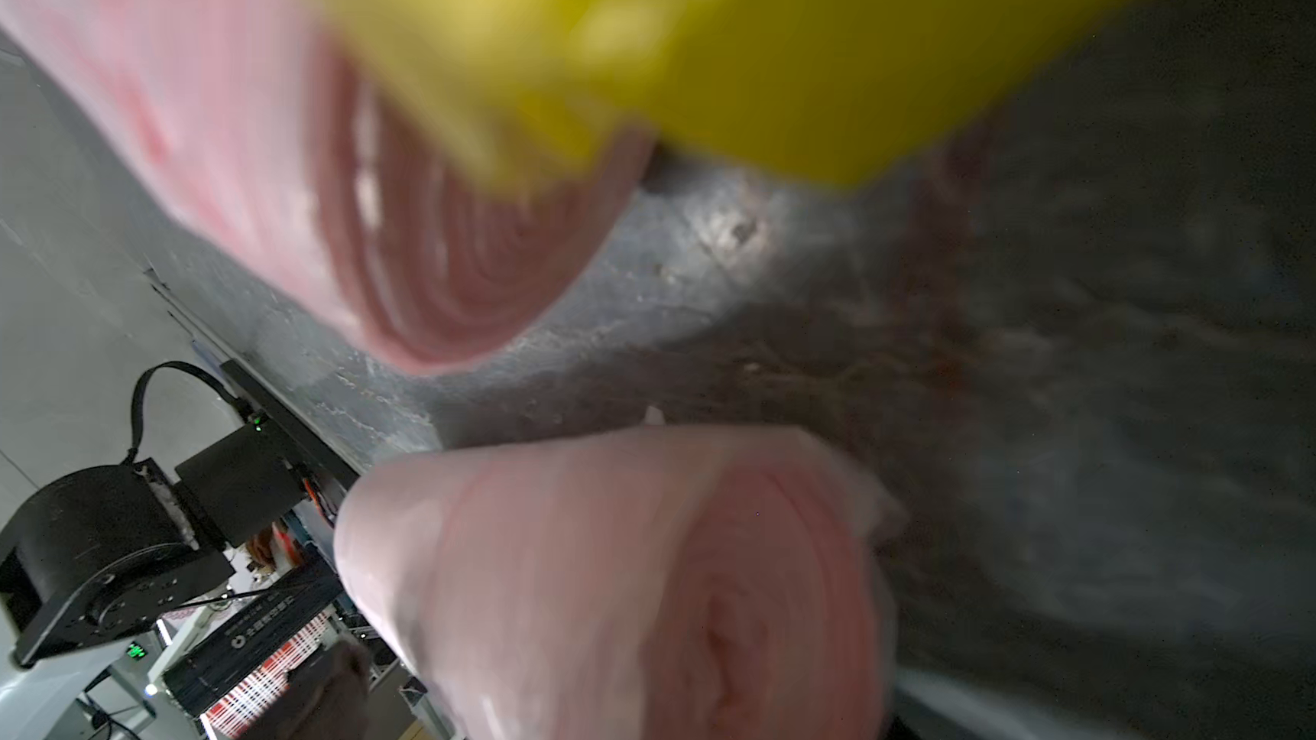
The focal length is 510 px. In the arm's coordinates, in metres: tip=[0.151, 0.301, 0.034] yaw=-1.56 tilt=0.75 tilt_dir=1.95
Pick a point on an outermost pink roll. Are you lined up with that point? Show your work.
Outermost pink roll: at (157, 14)
Where the gripper would land if lowered straight down: (675, 555)
Error right in the picture ≈ -0.025 m
Error up in the picture ≈ 0.095 m
Picture right, in the arm's axes = (cos(yaw), sin(yaw)) = (cos(-1.56), sin(-1.56)) = (0.011, -1.000)
Picture up, in the arm's axes = (-sin(yaw), cos(yaw)) = (1.000, 0.011)
Move = error right × picture right + error up × picture up = -0.025 × (0.011, -1.000) + 0.095 × (1.000, 0.011) = (0.095, 0.026) m
Goal = tip + move = (0.151, 0.301) + (0.095, 0.026) = (0.246, 0.327) m
Length of the move = √(0.095² + 0.026²) = 0.098 m
Lined up (within 0.02 m)? 0.098 ≥ 0.02, so no
